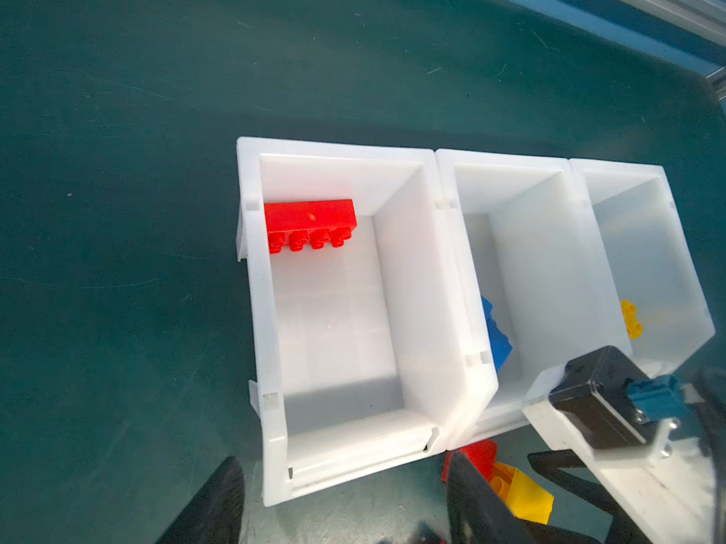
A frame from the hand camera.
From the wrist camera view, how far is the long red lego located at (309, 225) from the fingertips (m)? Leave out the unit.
0.151

